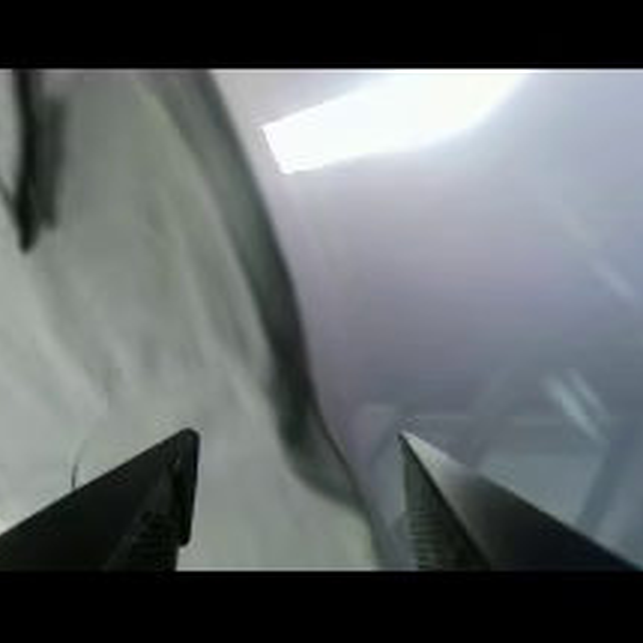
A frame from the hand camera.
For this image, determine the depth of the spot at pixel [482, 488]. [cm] The depth is 13.1 cm.
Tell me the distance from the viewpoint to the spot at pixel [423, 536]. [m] 0.146 m or so.
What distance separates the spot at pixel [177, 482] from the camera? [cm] Around 14.2 cm.
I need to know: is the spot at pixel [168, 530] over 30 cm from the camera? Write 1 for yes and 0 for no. 0
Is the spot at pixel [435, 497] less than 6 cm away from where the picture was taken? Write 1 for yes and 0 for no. 0
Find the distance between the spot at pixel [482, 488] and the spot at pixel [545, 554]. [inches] Approximately 1.1 in.
